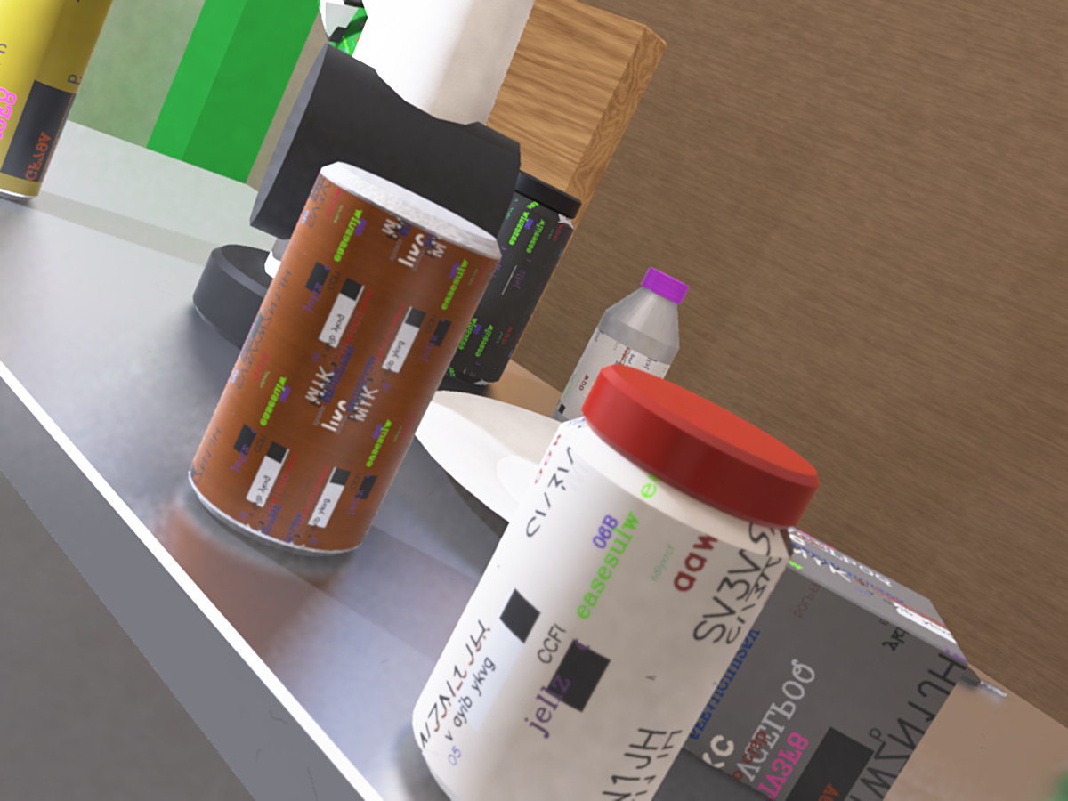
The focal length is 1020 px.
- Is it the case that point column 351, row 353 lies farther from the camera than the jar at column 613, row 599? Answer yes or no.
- yes
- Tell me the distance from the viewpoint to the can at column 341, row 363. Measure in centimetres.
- 32.1 cm
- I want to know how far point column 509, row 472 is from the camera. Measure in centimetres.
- 54.1 cm
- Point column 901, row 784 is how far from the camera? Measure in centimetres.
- 40.5 cm
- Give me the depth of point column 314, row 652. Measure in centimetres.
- 29.0 cm
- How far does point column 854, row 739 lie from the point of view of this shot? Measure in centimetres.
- 33.1 cm
